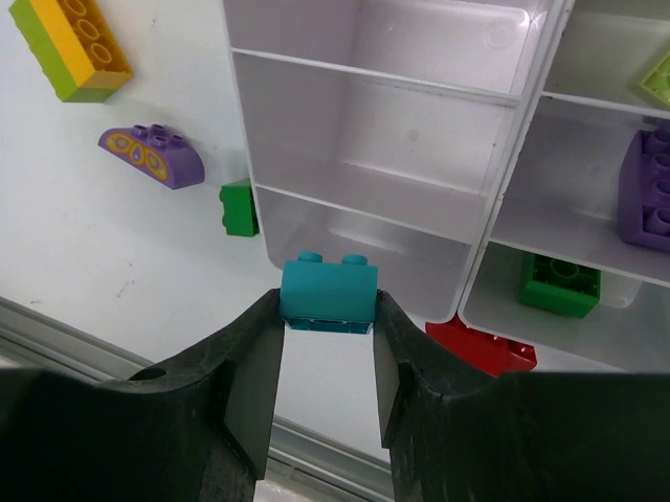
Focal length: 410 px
What forward distance along the approach axis separates the fingertips from the purple brick at pixel x=157, y=151? Measure in cm.
Roughly 12.9 cm
Whether the purple brick at pixel x=157, y=151 is to the gripper's right. (Y/N)
N
In this image, how far are the gripper's fingertips from the yellow brick at pixel x=75, y=25? Measure in cm.
Roughly 25.3 cm
